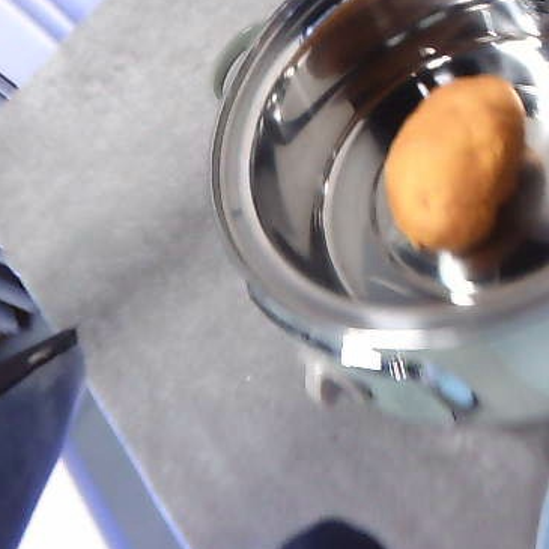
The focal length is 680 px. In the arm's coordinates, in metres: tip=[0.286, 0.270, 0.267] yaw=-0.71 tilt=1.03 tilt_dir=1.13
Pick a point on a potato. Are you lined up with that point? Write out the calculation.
Potato: pixel (453, 160)
Going straight down, the gripper lands at: (526, 547)
Offset right in the picture ≈ 0.007 m (measured parallel to the ground, though from here the point appears left of the landing spot)
Offset up in the picture ≈ 0.150 m
Picture right, in the arm's axes = (cos(yaw), sin(yaw)) = (cos(-0.71), sin(-0.71)) = (0.758, -0.652)
Picture up, in the arm's axes = (-sin(yaw), cos(yaw)) = (0.652, 0.758)
Move = offset right · picture right + offset up · picture up = 0.007 · (0.758, -0.652) + 0.150 · (0.652, 0.758) = (0.103, 0.109) m
New position = tip + move = (0.286, 0.270) + (0.103, 0.109) = (0.389, 0.379) m
Distance to move = √(0.103² + 0.109²) = 0.150 m
Lined up (within 0.02 m)? 0.150 ≥ 0.02, so no
